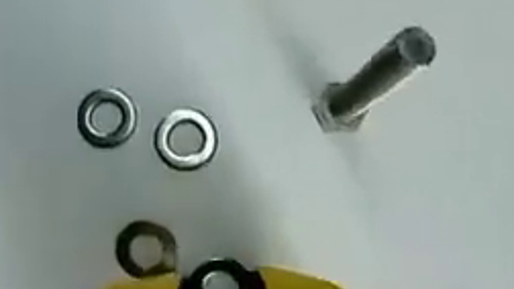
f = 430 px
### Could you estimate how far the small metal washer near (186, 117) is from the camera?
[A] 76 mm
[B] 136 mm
B

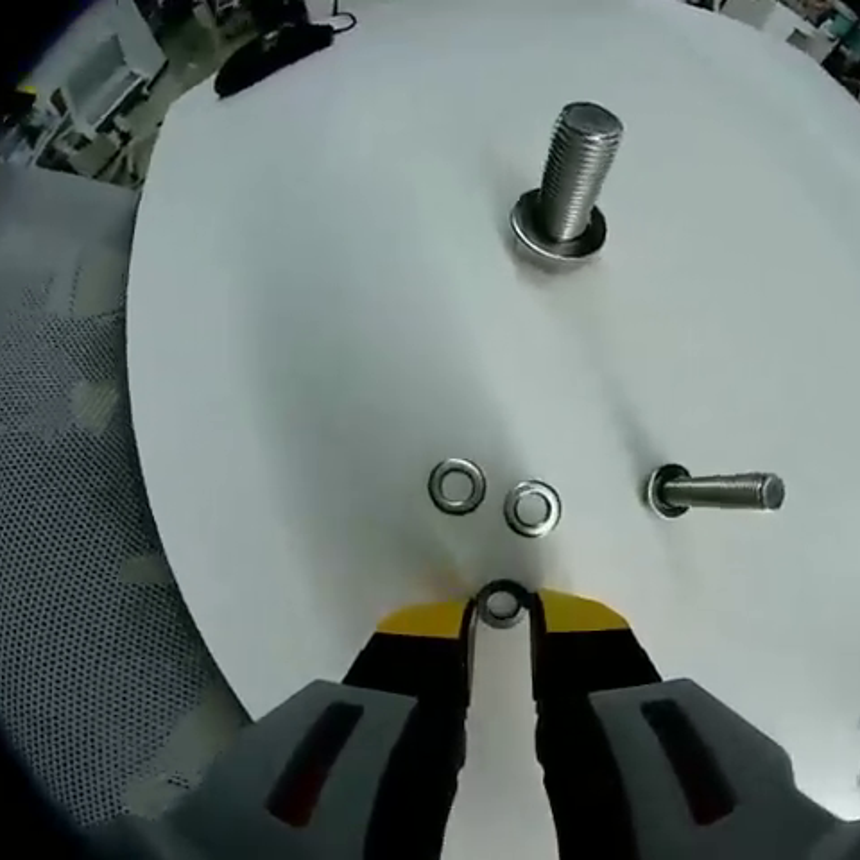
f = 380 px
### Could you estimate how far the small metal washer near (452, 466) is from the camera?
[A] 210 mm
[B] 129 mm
B

